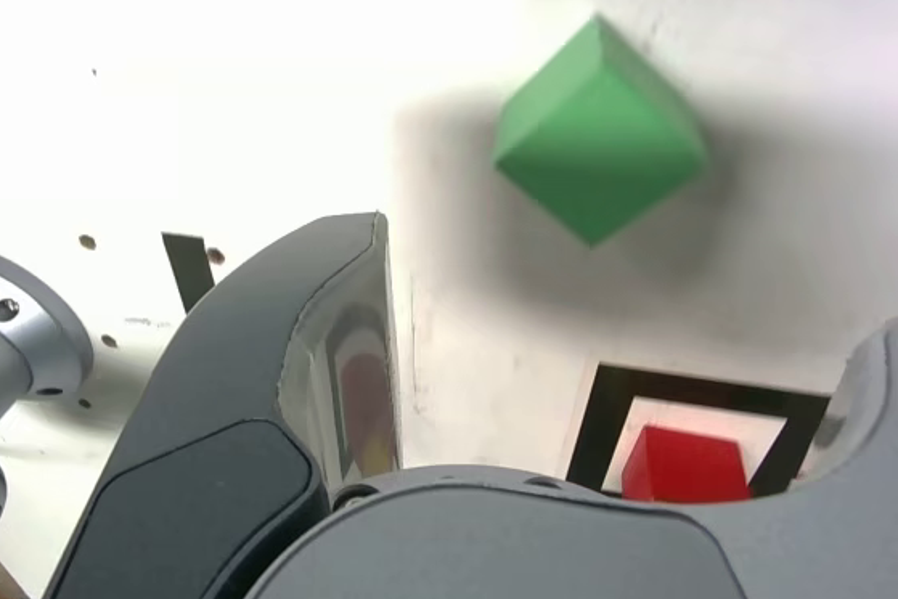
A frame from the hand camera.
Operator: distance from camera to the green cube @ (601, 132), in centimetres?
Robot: about 16.0 centimetres
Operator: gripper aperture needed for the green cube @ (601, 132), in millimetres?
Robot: about 53 millimetres
